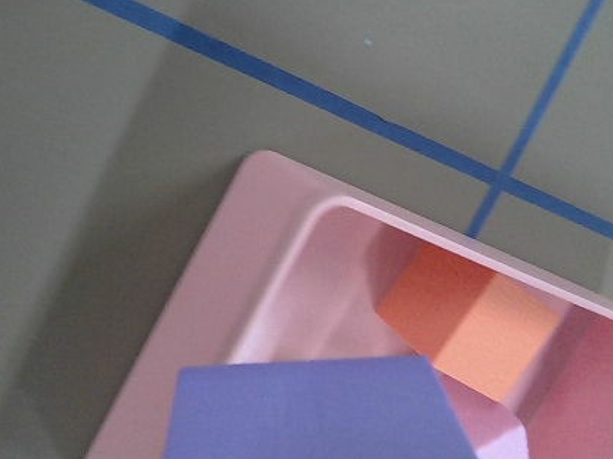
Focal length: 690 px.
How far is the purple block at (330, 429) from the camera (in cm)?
13.3
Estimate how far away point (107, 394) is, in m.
0.376
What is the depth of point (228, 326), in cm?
29.6
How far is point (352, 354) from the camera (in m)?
0.426
